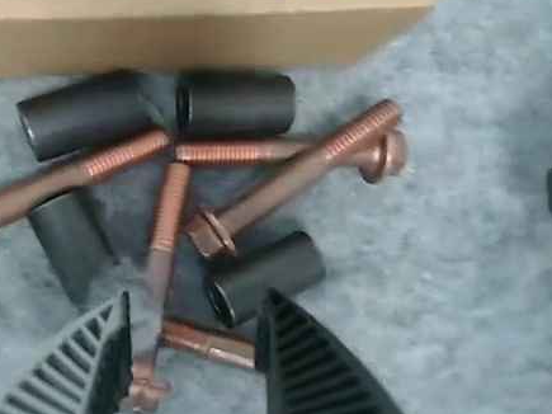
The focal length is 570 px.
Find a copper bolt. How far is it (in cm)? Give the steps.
Position in the image: (212, 233)
Endpoints: (194, 244), (396, 125)
Apparent size = sqrt((396 - 194)**2 + (244 - 125)**2) = 234 px
True size ~ 7.6 cm
Distance = focal length * true size / apparent size = 570 * 7.6 / 234 = 18.5 cm
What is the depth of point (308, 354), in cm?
11.2
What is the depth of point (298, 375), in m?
0.106
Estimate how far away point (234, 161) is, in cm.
18.2
